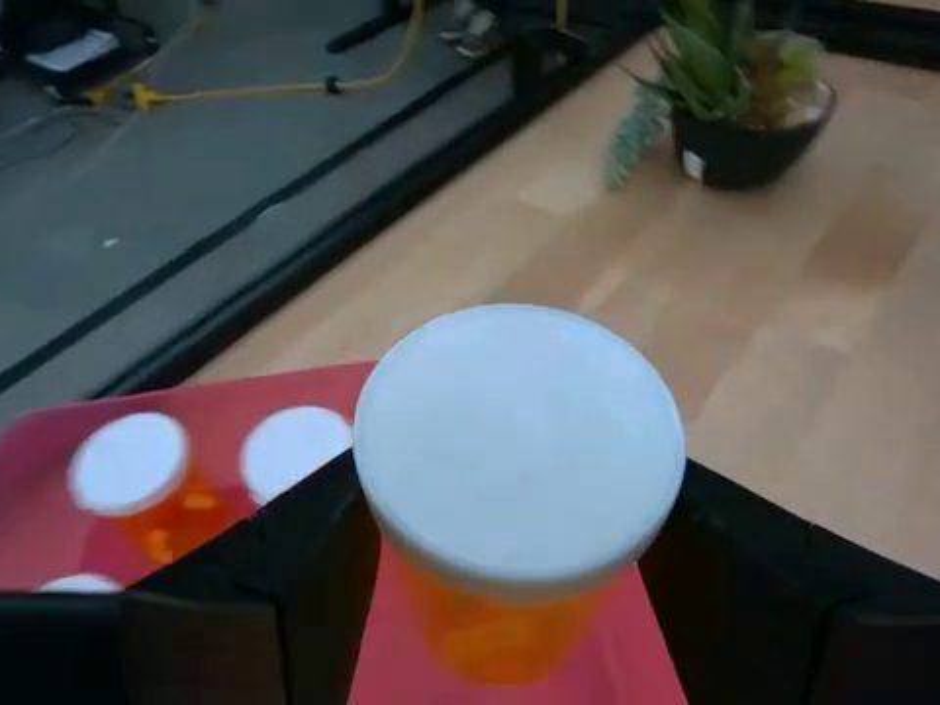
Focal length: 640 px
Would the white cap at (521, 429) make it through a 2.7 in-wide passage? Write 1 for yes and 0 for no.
1
